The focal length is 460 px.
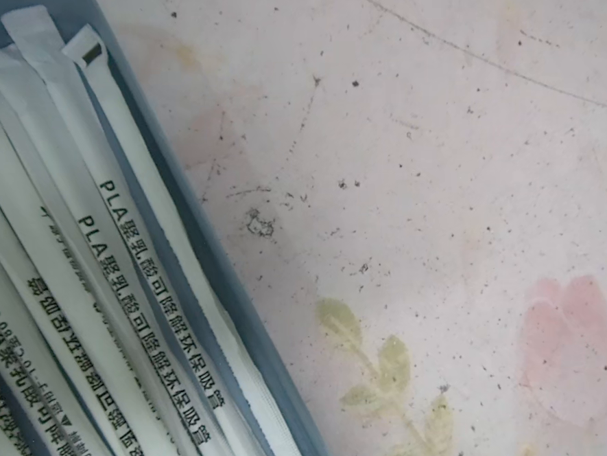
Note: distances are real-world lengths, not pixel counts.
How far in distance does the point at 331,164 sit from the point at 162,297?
0.272 ft

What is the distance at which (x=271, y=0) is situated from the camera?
0.20 m

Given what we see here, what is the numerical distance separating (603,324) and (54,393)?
0.749 ft

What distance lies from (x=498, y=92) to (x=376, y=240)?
8.5cm

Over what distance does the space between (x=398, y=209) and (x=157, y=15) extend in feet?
0.40

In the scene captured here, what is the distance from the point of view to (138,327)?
18.1 centimetres

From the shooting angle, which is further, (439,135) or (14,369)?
(439,135)

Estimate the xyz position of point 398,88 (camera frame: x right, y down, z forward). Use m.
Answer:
(0.043, -0.057, 0.201)

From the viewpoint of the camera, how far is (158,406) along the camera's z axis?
0.592 ft

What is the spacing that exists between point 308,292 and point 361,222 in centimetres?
3.6

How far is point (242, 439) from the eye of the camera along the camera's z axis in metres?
0.18

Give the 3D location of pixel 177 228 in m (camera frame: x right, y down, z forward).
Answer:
(-0.047, 0.001, 0.187)

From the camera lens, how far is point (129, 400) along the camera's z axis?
180 mm

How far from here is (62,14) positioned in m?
0.19

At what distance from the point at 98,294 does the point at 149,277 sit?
0.060ft

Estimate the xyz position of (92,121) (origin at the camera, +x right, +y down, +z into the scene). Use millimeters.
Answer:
(-78, -37, 191)

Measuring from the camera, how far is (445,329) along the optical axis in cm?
19.3

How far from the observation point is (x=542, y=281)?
0.643 feet

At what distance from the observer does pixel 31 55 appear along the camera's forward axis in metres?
0.19

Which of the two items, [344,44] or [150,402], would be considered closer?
[150,402]
